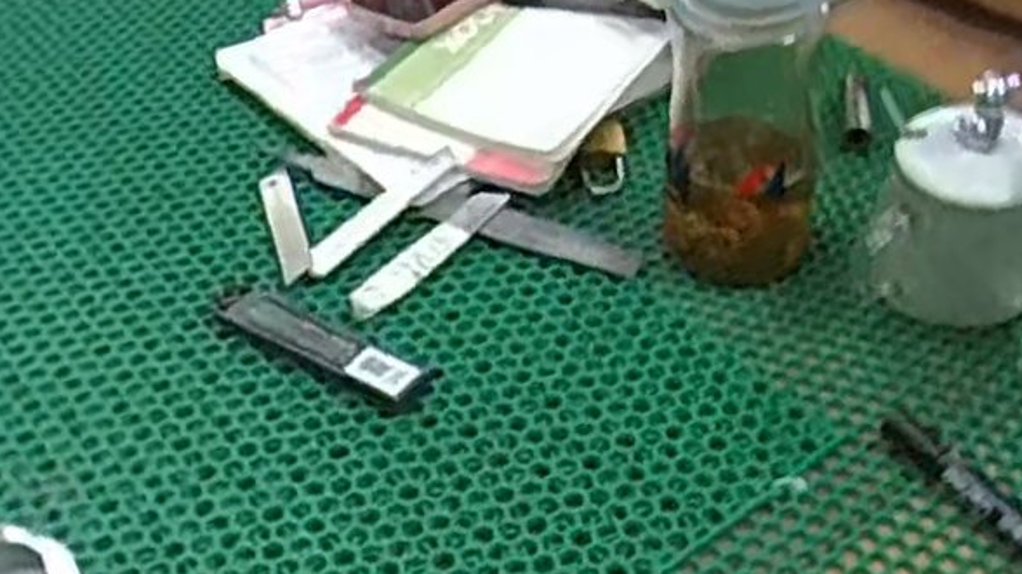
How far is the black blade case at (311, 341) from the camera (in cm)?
60.0
